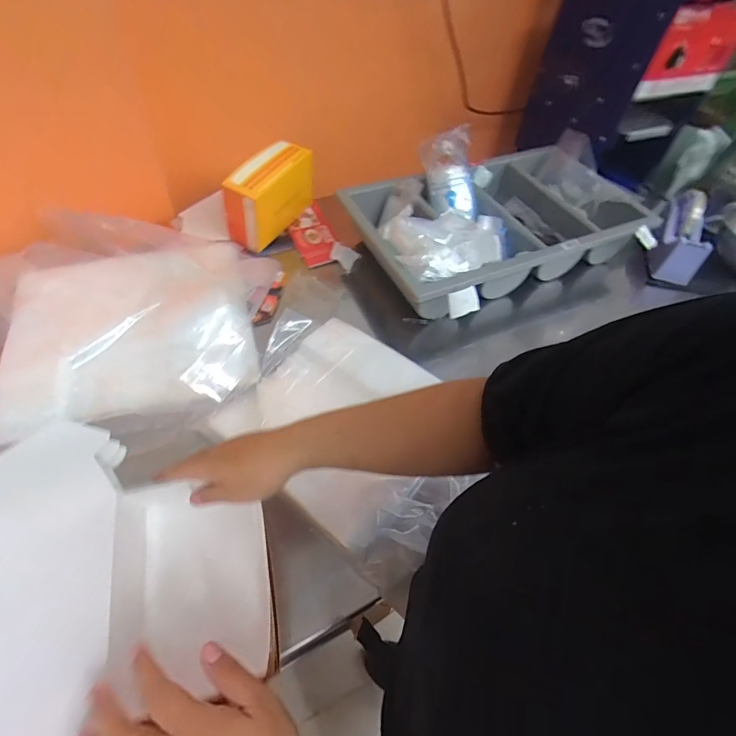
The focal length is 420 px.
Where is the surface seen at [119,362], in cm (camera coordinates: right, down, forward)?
(-34.3, -0.7, 57.3)

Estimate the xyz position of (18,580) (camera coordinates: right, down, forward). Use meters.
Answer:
(-0.245, 0.149, 0.292)

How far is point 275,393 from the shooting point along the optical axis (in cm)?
53.0

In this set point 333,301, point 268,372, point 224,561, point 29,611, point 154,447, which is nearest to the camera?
point 29,611

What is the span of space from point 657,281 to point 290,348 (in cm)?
66.3

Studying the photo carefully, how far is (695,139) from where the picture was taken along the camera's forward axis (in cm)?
87.4

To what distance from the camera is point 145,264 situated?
2.063 feet

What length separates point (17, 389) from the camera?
0.522m

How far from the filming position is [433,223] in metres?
0.644

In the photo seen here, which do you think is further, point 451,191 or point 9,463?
point 451,191

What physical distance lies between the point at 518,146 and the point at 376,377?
0.840 m

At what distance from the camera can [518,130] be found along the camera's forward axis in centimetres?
99.2

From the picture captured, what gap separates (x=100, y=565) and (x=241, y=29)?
942 mm

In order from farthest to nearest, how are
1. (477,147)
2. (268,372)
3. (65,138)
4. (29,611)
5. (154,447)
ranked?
(477,147), (65,138), (268,372), (154,447), (29,611)

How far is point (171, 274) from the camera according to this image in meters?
0.628

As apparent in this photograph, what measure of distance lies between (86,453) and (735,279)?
3.248ft

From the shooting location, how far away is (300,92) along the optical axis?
1.013 m

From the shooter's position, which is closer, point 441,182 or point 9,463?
point 9,463

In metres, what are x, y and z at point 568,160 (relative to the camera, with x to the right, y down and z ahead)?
(0.383, -0.396, 0.794)

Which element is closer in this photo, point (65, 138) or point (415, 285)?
point (415, 285)

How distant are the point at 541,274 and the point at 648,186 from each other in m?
0.484

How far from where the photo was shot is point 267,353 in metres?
0.596

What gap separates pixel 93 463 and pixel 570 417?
420 millimetres
